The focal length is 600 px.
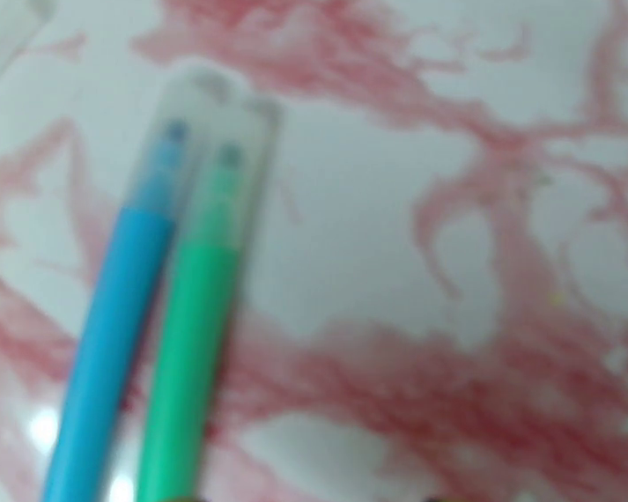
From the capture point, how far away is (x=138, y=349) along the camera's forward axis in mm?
153

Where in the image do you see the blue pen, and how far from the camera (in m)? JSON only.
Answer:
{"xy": [107, 357], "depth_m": 0.142}

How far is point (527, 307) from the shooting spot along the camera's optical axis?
146 mm

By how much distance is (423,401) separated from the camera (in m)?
0.145

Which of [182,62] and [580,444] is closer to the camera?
[580,444]

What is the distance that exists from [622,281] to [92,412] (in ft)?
0.475

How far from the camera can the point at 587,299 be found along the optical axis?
0.144m

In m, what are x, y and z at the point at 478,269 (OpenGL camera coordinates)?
(0.042, -0.005, -0.148)

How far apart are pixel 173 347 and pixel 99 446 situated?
0.037 metres

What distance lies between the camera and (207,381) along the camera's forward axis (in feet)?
0.470

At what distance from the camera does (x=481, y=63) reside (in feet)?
0.507

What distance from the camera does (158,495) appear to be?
136mm

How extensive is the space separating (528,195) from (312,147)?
0.194 ft

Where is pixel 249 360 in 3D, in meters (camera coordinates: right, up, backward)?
(-0.017, -0.028, -0.151)

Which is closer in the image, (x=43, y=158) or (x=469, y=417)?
(x=469, y=417)

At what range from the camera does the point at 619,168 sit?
147 mm

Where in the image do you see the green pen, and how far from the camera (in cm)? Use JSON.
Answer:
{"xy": [191, 357], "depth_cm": 14.0}

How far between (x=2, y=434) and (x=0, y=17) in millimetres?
141
